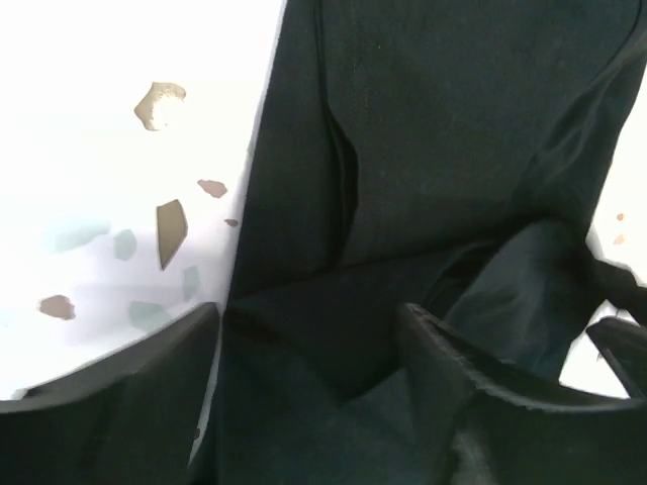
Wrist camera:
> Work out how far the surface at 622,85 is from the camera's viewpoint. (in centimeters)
23.7 cm
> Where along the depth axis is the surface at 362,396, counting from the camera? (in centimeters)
19.4 cm
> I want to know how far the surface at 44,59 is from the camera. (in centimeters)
11.8 cm
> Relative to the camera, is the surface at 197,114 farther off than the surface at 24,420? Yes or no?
Yes
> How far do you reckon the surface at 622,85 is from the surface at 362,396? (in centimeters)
24.0 cm
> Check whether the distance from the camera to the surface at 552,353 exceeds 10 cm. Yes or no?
Yes
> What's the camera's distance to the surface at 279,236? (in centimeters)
16.7 cm
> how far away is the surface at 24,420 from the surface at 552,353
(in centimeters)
29.0 cm
